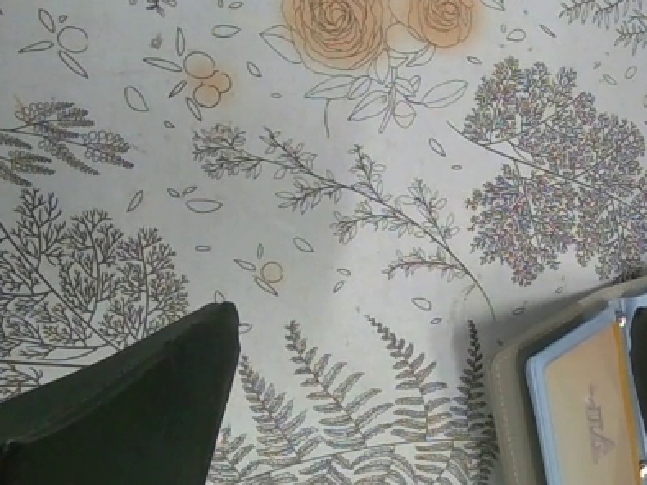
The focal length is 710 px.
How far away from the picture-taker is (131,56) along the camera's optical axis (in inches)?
9.08

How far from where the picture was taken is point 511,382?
254 millimetres

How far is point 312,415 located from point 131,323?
0.070 m

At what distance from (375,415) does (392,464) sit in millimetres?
21

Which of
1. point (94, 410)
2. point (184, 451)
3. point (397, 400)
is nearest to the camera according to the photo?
point (94, 410)

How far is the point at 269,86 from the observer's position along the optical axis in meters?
0.243

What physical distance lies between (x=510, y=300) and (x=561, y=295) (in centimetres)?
2.5

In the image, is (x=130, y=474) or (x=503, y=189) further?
(x=503, y=189)

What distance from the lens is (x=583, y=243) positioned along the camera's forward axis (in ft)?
0.939

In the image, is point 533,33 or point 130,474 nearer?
point 130,474

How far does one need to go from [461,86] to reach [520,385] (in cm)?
11.5

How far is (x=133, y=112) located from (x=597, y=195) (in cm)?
18.4

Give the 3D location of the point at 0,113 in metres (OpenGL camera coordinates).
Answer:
(-0.092, 0.038, -0.222)

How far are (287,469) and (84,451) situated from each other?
0.172 m

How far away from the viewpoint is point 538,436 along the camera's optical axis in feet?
0.842

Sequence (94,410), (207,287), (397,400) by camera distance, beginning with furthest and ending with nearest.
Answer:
(397,400) → (207,287) → (94,410)

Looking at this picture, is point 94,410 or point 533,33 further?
point 533,33

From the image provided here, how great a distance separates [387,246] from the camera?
26.0cm

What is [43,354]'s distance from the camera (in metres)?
0.231

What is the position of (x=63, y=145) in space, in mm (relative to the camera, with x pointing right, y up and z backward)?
(-77, 29, -227)

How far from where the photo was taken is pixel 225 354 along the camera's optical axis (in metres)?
0.149

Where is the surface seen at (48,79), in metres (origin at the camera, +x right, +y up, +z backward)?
(-0.080, 0.049, -0.225)

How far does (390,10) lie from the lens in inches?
9.98
